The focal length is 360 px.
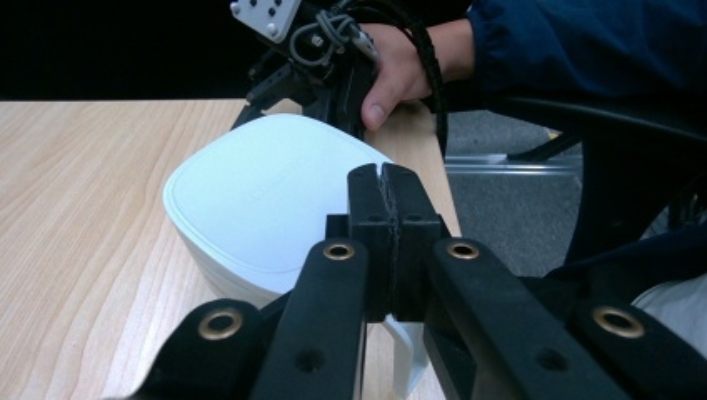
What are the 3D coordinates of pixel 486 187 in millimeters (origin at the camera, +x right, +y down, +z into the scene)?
(461, -41, 1238)

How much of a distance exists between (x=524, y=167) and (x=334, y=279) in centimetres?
136.7

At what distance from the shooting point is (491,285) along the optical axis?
64mm

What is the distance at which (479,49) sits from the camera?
0.29 m

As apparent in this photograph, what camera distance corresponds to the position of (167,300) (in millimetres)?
226

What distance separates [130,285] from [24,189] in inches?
6.01

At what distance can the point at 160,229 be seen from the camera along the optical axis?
26.5cm

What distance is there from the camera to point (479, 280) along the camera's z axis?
6.6cm

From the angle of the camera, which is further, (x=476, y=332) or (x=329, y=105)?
(x=329, y=105)

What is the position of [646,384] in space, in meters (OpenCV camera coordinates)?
(0.039, 0.025, 0.047)

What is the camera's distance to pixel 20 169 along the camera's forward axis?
1.012ft

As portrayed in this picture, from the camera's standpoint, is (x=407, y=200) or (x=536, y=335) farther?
(x=407, y=200)

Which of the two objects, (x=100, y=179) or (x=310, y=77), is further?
(x=100, y=179)

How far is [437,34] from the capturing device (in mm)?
295

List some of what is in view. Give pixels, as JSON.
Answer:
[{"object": "lid", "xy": [267, 189]}]

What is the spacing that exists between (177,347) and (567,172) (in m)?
1.46

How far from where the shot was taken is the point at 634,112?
0.29 m

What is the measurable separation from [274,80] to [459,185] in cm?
105.6
